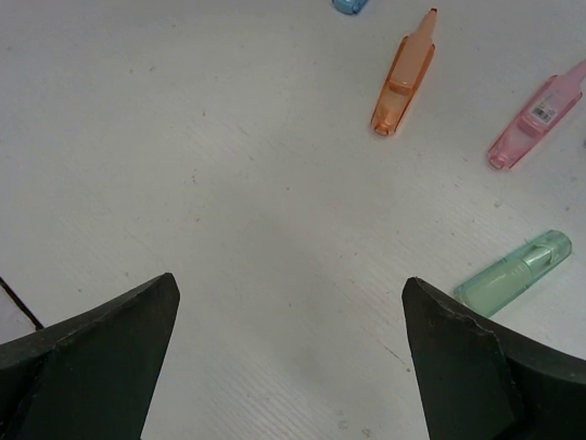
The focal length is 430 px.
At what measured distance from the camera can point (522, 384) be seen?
68 millimetres

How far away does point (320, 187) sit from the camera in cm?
31.8

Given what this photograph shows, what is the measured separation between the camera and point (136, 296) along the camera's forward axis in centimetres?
11.9

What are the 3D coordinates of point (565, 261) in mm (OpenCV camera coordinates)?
(185, 28, 278)

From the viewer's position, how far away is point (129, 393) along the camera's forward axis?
0.364ft

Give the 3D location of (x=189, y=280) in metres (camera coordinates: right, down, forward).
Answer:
(-0.076, 0.045, 0.312)

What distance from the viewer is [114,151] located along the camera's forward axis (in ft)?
1.155

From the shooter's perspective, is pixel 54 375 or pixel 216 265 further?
pixel 216 265

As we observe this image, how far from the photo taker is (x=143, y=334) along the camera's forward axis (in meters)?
0.121

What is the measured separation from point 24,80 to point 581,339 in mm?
485

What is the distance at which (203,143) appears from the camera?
343 mm

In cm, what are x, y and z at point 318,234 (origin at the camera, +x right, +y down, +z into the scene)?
(1.9, 1.0, 30.8)

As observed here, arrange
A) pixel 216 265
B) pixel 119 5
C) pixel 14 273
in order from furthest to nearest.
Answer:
pixel 119 5, pixel 14 273, pixel 216 265

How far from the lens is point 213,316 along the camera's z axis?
0.302 m

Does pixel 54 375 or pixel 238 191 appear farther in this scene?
pixel 238 191

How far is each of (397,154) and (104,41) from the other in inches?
10.90

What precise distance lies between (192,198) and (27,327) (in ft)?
0.511

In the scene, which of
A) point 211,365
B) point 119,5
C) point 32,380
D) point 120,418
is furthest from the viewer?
point 119,5

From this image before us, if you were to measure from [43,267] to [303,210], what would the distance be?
0.674 ft

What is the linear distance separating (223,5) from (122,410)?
1.182ft

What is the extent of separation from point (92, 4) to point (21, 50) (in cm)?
7.7

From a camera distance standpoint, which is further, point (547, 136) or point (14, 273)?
point (14, 273)

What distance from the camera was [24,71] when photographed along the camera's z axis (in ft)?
1.277
